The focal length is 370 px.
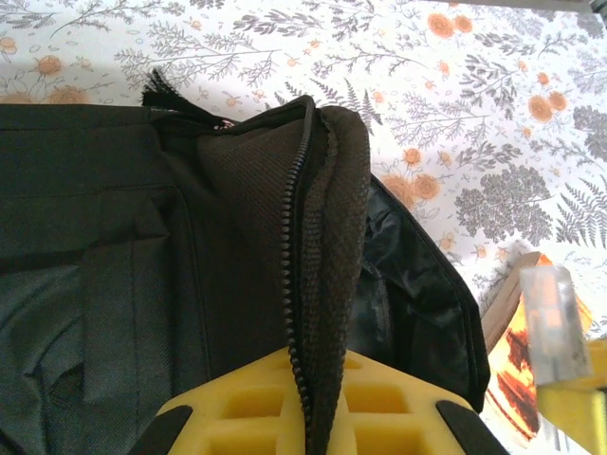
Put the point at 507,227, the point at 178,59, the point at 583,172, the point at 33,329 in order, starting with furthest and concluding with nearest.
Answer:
the point at 583,172
the point at 507,227
the point at 178,59
the point at 33,329

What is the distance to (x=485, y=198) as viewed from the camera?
44.3 cm

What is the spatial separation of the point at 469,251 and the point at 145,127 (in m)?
0.355

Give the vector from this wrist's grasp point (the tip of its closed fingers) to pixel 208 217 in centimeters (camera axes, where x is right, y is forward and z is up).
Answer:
(-7.5, 18.2, 4.2)

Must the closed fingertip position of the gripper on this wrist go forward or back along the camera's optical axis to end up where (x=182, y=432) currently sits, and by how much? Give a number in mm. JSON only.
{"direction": "back", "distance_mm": 36}

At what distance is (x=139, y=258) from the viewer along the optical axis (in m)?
0.269

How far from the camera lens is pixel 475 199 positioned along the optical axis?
43.8 centimetres

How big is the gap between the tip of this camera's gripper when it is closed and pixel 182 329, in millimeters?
194

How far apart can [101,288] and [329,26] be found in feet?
1.247

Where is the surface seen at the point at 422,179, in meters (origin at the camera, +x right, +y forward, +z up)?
(0.133, 0.423, 0.056)

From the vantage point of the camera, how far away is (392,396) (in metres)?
0.072

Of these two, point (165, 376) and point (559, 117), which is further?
point (559, 117)

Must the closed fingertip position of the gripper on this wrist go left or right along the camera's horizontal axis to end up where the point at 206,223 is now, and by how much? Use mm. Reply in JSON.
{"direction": "left", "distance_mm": 77}

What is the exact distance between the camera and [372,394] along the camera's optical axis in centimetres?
7.3

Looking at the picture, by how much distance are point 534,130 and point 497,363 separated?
325 millimetres

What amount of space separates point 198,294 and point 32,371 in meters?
0.111

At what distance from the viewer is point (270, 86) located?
1.302 ft

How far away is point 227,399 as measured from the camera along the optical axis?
0.070m

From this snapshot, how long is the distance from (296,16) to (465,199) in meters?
0.293

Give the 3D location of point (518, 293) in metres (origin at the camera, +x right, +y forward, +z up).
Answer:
(0.221, 0.382, -0.068)

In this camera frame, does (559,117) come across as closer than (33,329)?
No

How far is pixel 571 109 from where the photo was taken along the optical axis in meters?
0.531

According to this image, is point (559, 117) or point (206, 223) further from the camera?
point (559, 117)

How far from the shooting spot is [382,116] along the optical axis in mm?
430

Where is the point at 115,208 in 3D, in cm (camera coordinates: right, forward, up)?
(-14.5, 27.8, 1.5)

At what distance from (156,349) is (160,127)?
17.6 centimetres

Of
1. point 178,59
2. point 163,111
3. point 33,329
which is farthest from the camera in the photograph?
point 178,59
